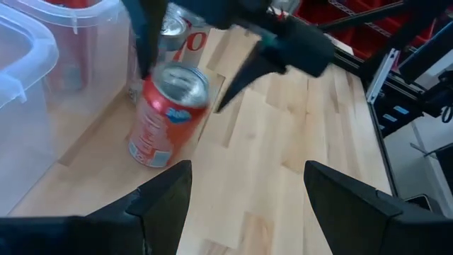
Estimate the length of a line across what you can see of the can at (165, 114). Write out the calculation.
Actual size: about 5.9 cm
Opposite edges: (137, 105), (197, 125)
Size in pixels = sqrt((197 - 137)^2 + (125 - 105)^2) = 63 px
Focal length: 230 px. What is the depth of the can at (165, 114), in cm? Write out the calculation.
Depth = focal length * actual size / size in pixels = 230 * 5.9 / 63 = 21.5 cm
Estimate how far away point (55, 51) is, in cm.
14.9
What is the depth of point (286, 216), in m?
0.310
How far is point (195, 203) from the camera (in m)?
0.274
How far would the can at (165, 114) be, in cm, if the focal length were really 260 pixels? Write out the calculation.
Depth = focal length * actual size / size in pixels = 260 * 5.9 / 63 = 24.3 cm
